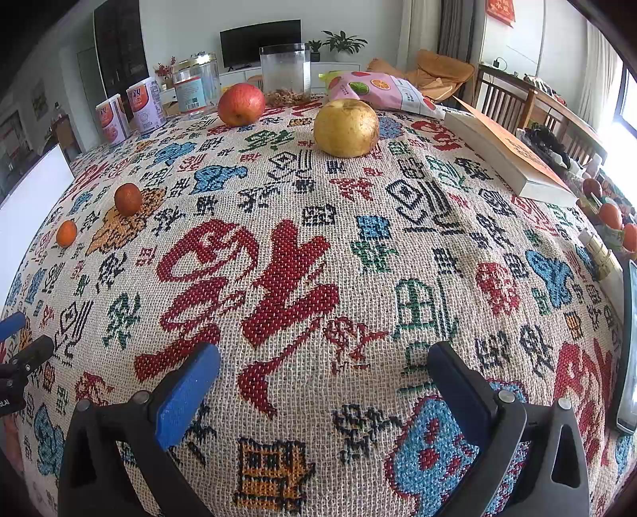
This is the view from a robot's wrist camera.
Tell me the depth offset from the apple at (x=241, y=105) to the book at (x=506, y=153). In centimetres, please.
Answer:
-4.5
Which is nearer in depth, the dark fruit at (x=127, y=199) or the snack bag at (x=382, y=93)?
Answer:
dark fruit
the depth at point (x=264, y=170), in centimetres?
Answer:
20.6
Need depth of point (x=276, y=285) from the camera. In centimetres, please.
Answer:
13.4
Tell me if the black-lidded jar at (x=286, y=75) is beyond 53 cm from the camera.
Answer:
no
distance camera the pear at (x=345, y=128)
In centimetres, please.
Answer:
18.9
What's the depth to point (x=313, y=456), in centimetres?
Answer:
8.2
